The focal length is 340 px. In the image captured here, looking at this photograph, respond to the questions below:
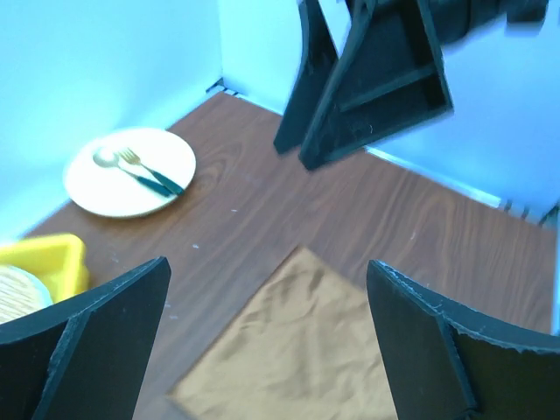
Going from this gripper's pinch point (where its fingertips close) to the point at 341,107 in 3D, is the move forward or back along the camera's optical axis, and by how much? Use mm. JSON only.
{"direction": "forward", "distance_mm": 28}

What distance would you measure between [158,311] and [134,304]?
0.03 m

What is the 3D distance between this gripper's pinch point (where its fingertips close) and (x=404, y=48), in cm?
13.0

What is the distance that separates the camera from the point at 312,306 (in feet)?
1.47

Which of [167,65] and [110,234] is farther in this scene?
[167,65]

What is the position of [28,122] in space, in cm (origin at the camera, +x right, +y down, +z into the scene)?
(-35.8, -12.6, 46.9)

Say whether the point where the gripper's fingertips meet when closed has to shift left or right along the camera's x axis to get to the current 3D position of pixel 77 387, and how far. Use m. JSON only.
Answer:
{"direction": "left", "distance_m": 0.043}

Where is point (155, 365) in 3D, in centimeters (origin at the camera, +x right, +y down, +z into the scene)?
(-15.1, 17.6, 39.2)

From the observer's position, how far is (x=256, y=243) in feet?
1.67

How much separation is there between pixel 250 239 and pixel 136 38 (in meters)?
0.39

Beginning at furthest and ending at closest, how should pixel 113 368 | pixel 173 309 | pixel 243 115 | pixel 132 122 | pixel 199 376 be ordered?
pixel 243 115, pixel 132 122, pixel 173 309, pixel 199 376, pixel 113 368

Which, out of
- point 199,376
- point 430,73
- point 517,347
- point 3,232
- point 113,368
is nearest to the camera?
point 517,347

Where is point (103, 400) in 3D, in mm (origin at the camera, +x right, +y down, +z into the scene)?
(-51, 53, 95)

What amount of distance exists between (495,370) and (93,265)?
0.51m

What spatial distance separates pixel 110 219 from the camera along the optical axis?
0.52 metres

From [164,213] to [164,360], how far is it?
223mm

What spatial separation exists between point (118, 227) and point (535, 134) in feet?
2.20

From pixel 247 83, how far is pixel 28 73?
43.3 cm

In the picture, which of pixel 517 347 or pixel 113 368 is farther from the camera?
pixel 113 368

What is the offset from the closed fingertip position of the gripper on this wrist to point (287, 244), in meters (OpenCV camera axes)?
(0.011, 0.023, 0.362)

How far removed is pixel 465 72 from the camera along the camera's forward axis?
0.54 metres

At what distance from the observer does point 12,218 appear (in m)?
0.51

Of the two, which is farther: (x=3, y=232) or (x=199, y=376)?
(x=3, y=232)

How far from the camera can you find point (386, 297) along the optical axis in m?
0.12

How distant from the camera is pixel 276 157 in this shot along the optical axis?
63.2 cm

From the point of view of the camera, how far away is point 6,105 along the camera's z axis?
438 mm

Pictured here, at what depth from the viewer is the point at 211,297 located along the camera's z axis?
0.45 metres
